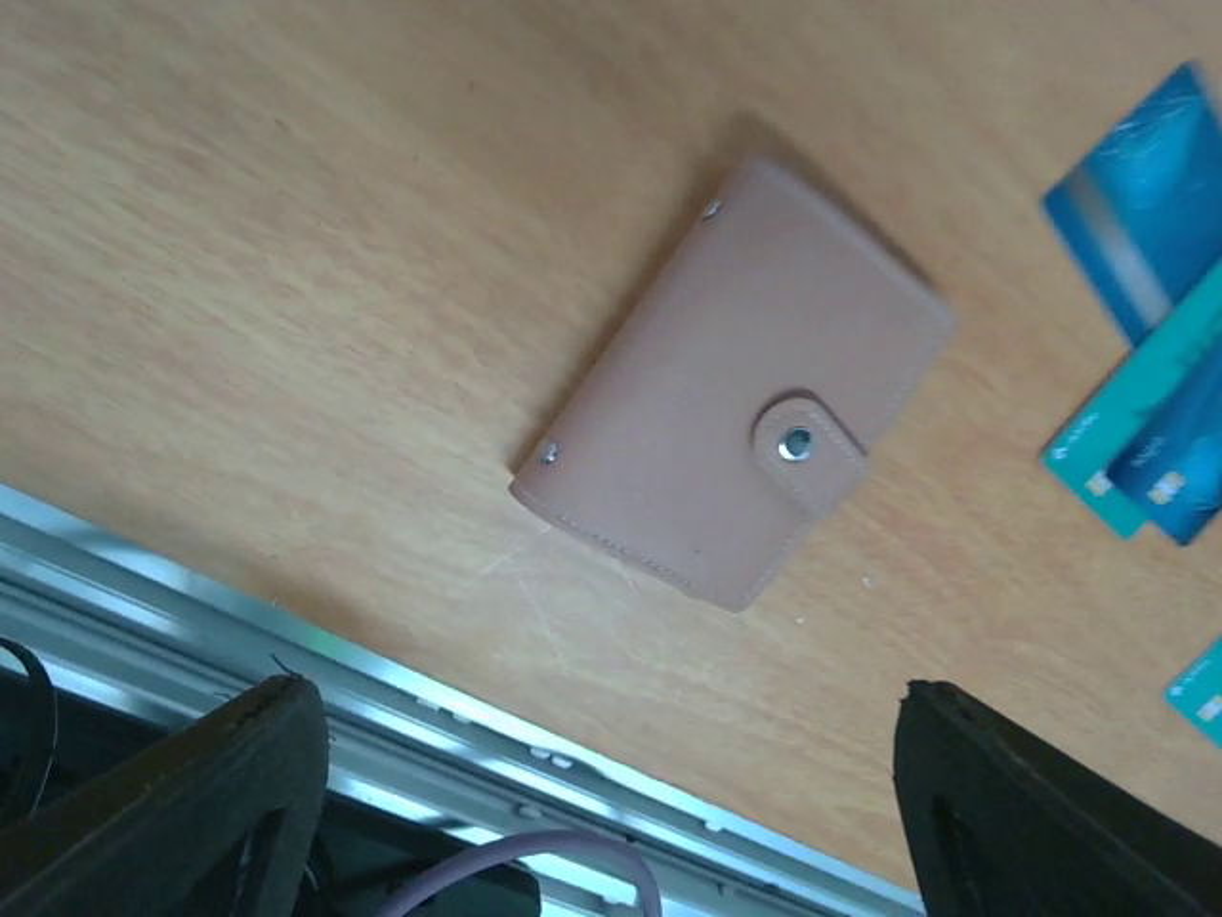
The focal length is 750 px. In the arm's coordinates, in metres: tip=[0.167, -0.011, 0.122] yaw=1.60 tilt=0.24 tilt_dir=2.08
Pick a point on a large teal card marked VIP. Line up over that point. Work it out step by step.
Large teal card marked VIP: pixel (1079, 457)
Spot straight below the gripper: (520, 435)
Gap right in the image ≈ 0.178 m
Gap up in the image ≈ -0.016 m
Image right, in the arm's axes = (cos(yaw), sin(yaw)) = (cos(1.60), sin(1.60)) = (-0.029, 1.000)
Image up, in the arm's axes = (-sin(yaw), cos(yaw)) = (-1.000, -0.029)
Move = gap right · image right + gap up · image up = 0.178 · (-0.029, 1.000) + (-0.016) · (-1.000, -0.029) = (0.011, 0.178) m
New position = tip + move = (0.167, -0.011) + (0.011, 0.178) = (0.178, 0.167) m
Distance to move = √(0.011² + 0.178²) = 0.178 m
Lined up already (within 0.02 m)? 0.178 ≥ 0.02, so no
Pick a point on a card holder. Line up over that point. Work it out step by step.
Card holder: pixel (728, 419)
Spot straight below the gripper: (520, 435)
Gap right in the image ≈ 0.054 m
Gap up in the image ≈ 0.006 m
Image right, in the arm's axes = (cos(yaw), sin(yaw)) = (cos(1.60), sin(1.60)) = (-0.029, 1.000)
Image up, in the arm's axes = (-sin(yaw), cos(yaw)) = (-1.000, -0.029)
Move = gap right · image right + gap up · image up = 0.054 · (-0.029, 1.000) + 0.006 · (-1.000, -0.029) = (-0.008, 0.054) m
New position = tip + move = (0.167, -0.011) + (-0.008, 0.054) = (0.159, 0.043) m
Distance to move = √((-0.008)² + 0.054²) = 0.055 m
Lined up already (within 0.02 m)? 0.055 ≥ 0.02, so no
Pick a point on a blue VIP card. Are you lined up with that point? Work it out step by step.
Blue VIP card: pixel (1135, 211)
Spot straight below the gripper: (520, 435)
Gap right in the image ≈ 0.178 m
Gap up in the image ≈ 0.059 m
Image right, in the arm's axes = (cos(yaw), sin(yaw)) = (cos(1.60), sin(1.60)) = (-0.029, 1.000)
Image up, in the arm's axes = (-sin(yaw), cos(yaw)) = (-1.000, -0.029)
Move = gap right · image right + gap up · image up = 0.178 · (-0.029, 1.000) + 0.059 · (-1.000, -0.029) = (-0.064, 0.176) m
New position = tip + move = (0.167, -0.011) + (-0.064, 0.176) = (0.103, 0.165) m
Distance to move = √((-0.064)² + 0.176²) = 0.187 m
Lined up (within 0.02 m)? 0.187 ≥ 0.02, so no
